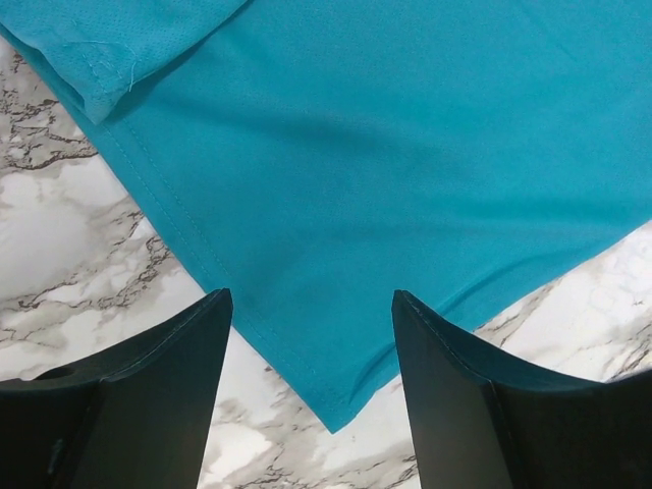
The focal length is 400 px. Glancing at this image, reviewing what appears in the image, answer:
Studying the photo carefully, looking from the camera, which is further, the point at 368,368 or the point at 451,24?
the point at 368,368

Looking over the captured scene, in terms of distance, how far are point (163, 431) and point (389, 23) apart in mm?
179

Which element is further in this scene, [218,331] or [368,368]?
[368,368]

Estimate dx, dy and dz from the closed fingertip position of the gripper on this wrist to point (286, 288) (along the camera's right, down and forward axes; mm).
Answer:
(-16, 2, 62)

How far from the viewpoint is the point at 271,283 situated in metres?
0.209

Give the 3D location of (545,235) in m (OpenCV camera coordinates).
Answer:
(0.120, -0.008, 0.220)

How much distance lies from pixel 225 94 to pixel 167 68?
0.025 m

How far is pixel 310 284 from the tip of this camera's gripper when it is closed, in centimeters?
6.3

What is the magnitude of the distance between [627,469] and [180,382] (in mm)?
91

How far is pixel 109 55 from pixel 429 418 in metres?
0.159

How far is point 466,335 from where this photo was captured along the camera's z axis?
101mm

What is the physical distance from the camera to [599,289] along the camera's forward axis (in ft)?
0.792

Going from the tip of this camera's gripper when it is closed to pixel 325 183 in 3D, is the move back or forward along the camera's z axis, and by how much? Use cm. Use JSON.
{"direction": "forward", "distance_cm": 4.7}

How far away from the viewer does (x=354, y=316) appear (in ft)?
0.727

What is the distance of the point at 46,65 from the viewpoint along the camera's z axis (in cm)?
16.1

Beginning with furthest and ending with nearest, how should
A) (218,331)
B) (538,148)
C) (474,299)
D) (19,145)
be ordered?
1. (474,299)
2. (538,148)
3. (19,145)
4. (218,331)

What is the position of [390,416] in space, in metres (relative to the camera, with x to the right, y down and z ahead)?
(0.039, 0.106, 0.252)

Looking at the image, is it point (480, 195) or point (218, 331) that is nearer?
point (218, 331)

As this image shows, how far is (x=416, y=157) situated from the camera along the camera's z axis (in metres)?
0.198

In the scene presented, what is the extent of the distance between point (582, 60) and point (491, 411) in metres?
0.202

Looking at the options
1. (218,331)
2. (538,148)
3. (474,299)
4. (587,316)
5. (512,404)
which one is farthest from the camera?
(587,316)

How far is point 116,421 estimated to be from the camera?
71mm

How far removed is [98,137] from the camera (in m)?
0.173

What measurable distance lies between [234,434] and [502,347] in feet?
0.567

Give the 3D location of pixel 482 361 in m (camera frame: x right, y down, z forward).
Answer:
(0.032, 0.024, 0.084)

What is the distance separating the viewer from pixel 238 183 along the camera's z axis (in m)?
0.190

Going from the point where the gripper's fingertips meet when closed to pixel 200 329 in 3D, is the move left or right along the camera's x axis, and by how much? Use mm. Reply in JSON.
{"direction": "left", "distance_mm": 31}
